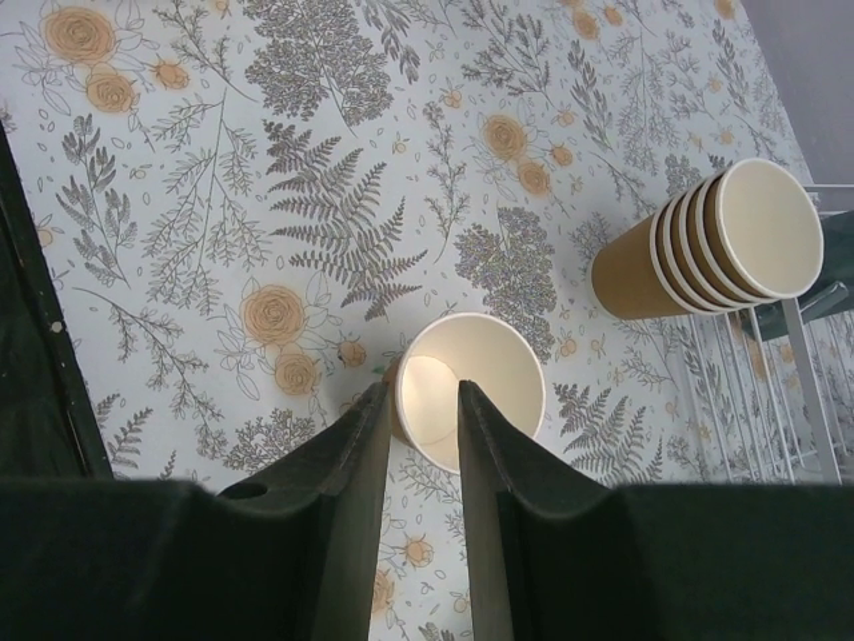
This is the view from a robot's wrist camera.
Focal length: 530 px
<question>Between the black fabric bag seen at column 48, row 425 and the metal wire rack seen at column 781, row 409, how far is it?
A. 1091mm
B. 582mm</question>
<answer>B</answer>
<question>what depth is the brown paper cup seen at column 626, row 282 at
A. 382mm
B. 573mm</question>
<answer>A</answer>
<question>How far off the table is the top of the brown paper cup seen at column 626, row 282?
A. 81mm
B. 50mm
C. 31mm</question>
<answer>A</answer>
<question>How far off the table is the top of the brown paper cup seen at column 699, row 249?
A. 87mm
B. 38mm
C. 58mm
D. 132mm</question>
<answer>D</answer>
